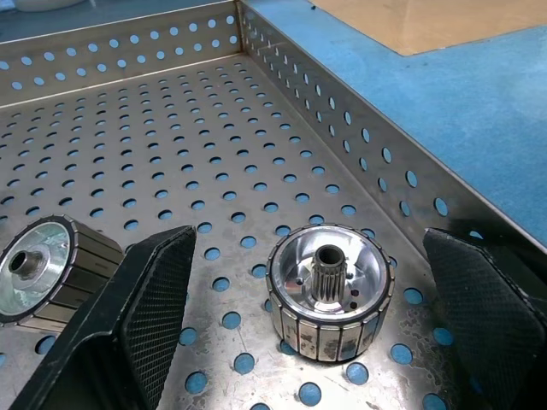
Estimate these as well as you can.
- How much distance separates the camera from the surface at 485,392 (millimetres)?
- The camera is 71 mm from the surface at 485,392.
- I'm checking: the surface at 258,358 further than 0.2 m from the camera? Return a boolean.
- False
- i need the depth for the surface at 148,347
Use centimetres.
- The camera is 6.7 cm from the surface at 148,347.
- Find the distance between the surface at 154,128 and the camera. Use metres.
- 0.195 m or so.
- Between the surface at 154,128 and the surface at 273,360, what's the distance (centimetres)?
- I'd say 14.9 cm.
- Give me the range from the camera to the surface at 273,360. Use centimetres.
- Approximately 9.9 cm.
